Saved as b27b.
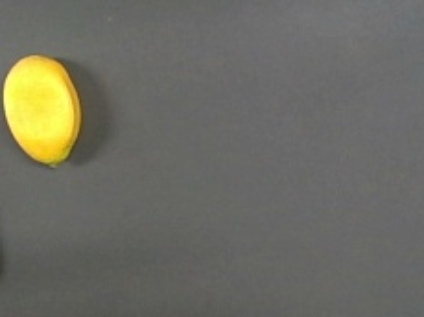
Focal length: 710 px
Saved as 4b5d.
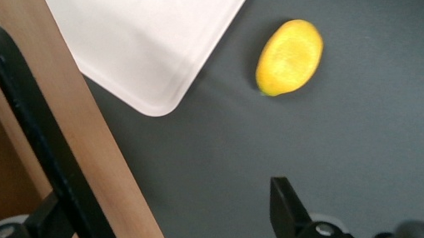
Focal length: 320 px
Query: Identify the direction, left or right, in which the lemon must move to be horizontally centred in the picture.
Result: left
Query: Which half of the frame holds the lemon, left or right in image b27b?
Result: left
